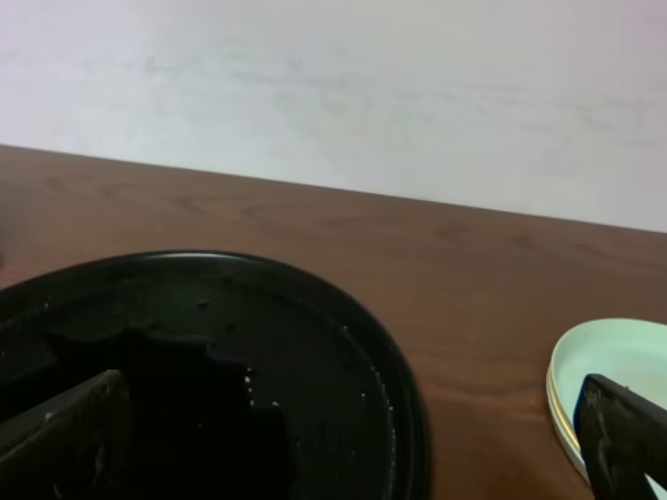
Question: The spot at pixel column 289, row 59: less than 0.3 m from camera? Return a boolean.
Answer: False

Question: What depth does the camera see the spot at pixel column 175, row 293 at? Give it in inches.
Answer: Roughly 15.5 in.

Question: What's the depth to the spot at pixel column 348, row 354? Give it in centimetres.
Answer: The depth is 33.9 cm.

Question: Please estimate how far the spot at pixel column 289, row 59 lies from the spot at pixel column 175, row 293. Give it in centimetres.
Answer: ~33.1 cm

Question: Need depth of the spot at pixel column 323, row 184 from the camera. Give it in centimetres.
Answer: Somewhere near 63.4 cm.

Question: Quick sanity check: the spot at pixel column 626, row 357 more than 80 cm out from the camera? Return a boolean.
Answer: False

